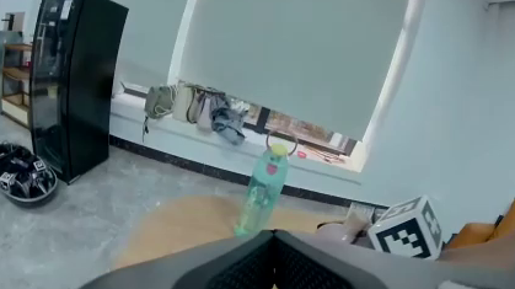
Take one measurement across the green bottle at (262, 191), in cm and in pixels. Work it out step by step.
True size ≈ 6.9 cm
Edge pixels: (248, 187), (278, 196)
Apparent size = sqrt((278 - 248)^2 + (196 - 187)^2) = 31 px
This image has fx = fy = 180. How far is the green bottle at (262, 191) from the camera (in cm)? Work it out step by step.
Distance from the camera = focal length * true size / apparent size = 180 * 6.9 / 31 = 40.1 cm
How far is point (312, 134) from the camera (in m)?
1.911
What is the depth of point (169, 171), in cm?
131.6
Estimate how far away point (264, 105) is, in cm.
151.1
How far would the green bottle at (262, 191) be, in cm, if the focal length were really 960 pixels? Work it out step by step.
Distance from the camera = focal length * true size / apparent size = 960 * 6.9 / 31 = 213.7 cm
